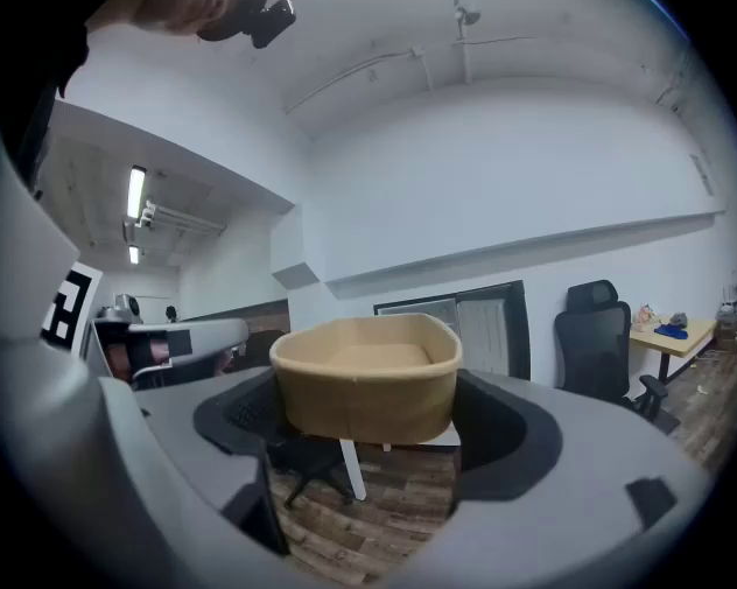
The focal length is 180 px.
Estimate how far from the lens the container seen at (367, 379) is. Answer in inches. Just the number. 2.4
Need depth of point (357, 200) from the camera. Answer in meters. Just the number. 1.251
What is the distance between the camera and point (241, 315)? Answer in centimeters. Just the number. 213.9
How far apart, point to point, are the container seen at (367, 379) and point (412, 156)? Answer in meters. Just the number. 1.492
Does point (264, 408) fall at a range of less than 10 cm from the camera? Yes.
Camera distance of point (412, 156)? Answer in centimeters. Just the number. 107.5
